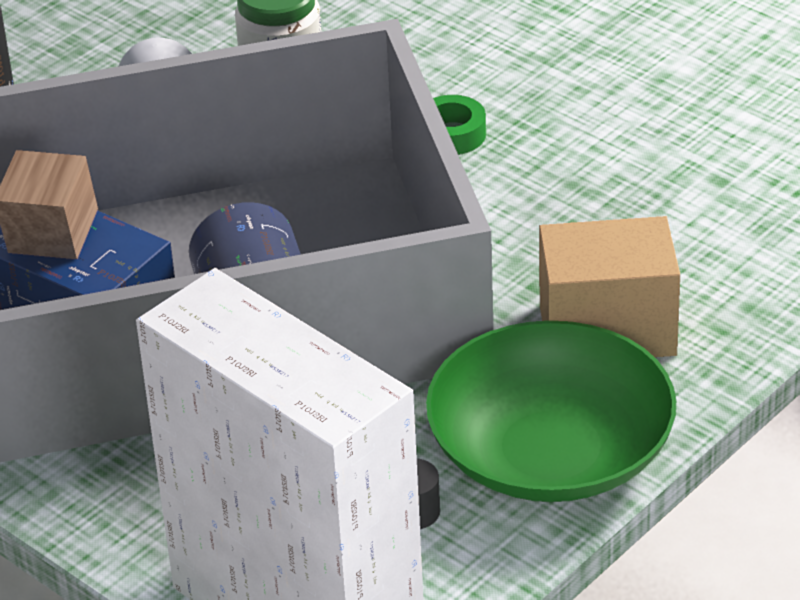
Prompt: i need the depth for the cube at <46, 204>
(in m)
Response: About 1.76 metres from the camera.

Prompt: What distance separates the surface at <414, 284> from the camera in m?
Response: Around 1.73 metres.

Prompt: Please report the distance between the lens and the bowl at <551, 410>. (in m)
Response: 1.75 metres or so.

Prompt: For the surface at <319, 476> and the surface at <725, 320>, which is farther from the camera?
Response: I'd go with the surface at <725, 320>.

